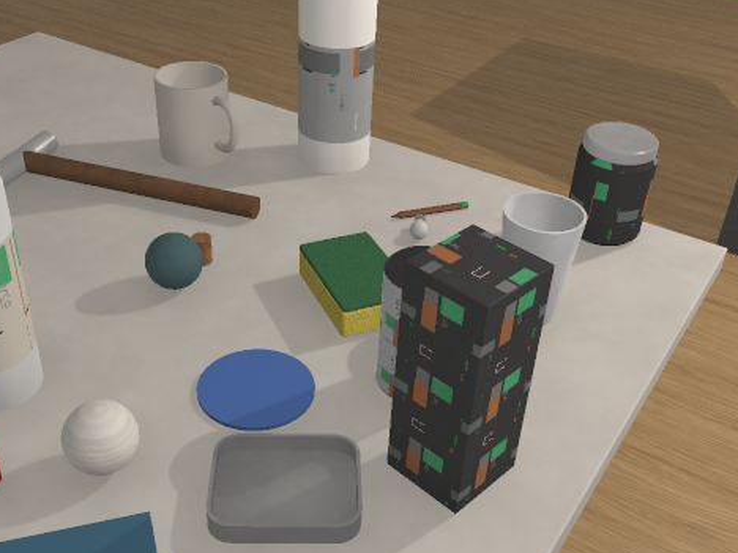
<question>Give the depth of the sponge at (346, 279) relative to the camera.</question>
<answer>852 mm</answer>
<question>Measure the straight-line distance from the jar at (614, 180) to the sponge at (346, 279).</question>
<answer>304 mm</answer>
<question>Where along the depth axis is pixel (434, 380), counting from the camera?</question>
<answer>626 mm</answer>
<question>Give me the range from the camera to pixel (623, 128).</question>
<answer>972 mm</answer>
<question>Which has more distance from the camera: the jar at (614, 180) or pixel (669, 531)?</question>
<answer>Pixel (669, 531)</answer>
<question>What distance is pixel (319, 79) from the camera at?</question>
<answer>1034 mm</answer>
